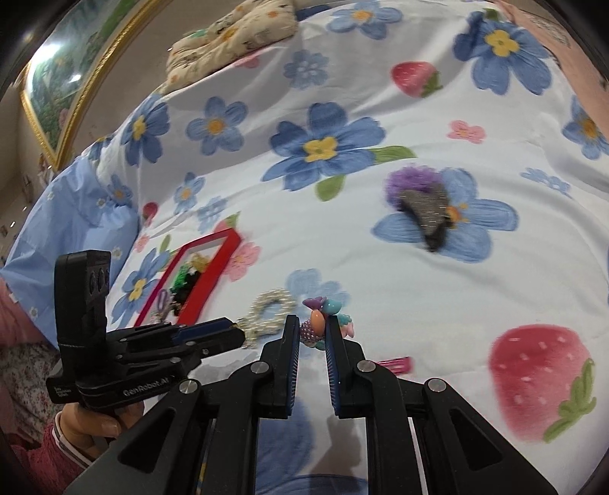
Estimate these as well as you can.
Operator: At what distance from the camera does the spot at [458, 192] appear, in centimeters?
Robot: about 26 cm
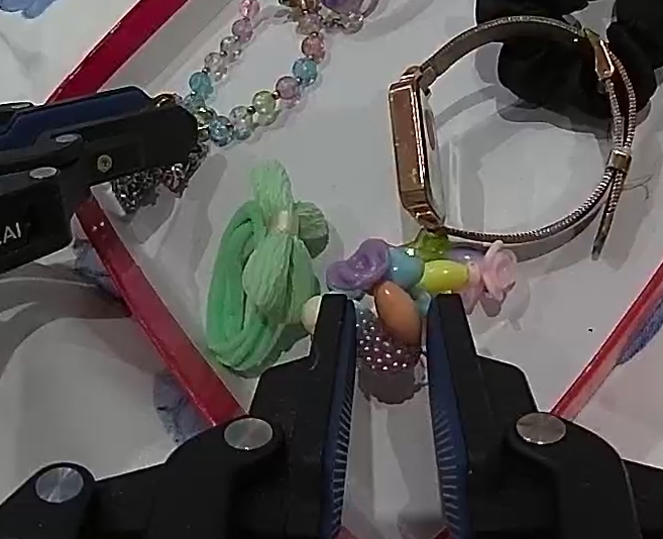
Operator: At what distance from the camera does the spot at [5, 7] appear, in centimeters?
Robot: about 30 cm
